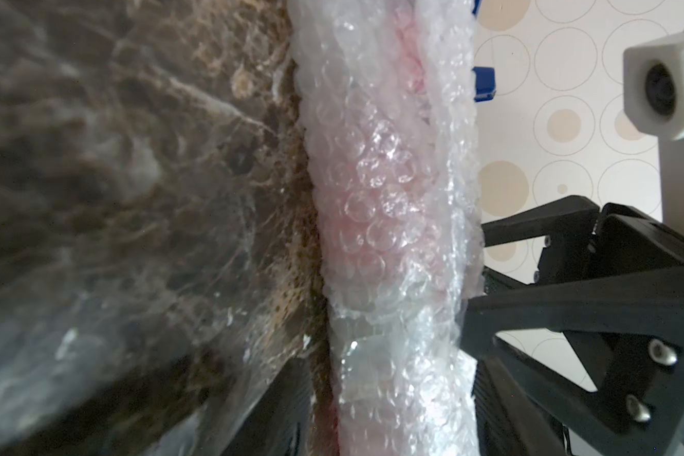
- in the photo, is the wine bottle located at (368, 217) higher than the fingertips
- yes
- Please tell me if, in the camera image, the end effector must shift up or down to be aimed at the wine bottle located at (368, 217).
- up
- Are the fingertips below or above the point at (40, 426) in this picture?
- above
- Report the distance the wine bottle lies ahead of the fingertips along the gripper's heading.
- 1.2 in
